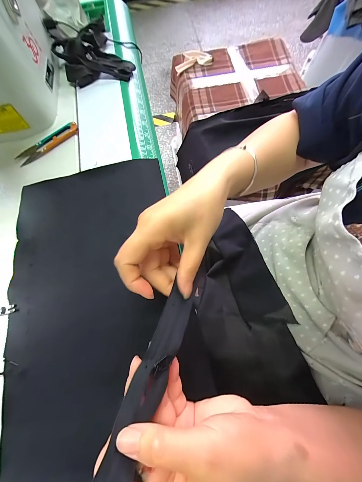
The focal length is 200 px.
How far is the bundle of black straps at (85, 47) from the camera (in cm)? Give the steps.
Edge pixels: (51, 50), (139, 50)
Actual size ≈ 15.6 cm
Size in pixels = 139 - 51 = 88 px
Depth = focal length · actual size / size in pixels = 200 · 15.6 / 88 = 35.5 cm
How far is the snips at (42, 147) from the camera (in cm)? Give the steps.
Edge pixels: (19, 159), (76, 123)
Actual size ≈ 10.2 cm
Size in pixels = √((76 - 19)² + (159 - 123)²) = 67 px
Depth = focal length · actual size / size in pixels = 200 · 10.2 / 67 = 30.4 cm
